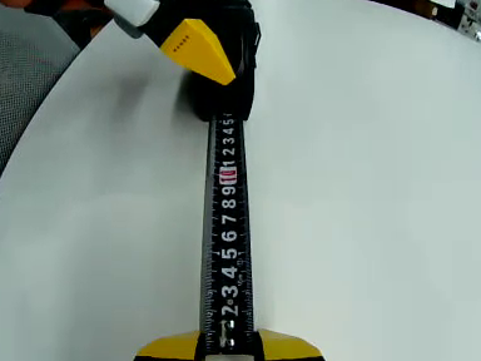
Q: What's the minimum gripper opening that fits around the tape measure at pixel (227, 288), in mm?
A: 24 mm
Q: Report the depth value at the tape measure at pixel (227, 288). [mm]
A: 127 mm
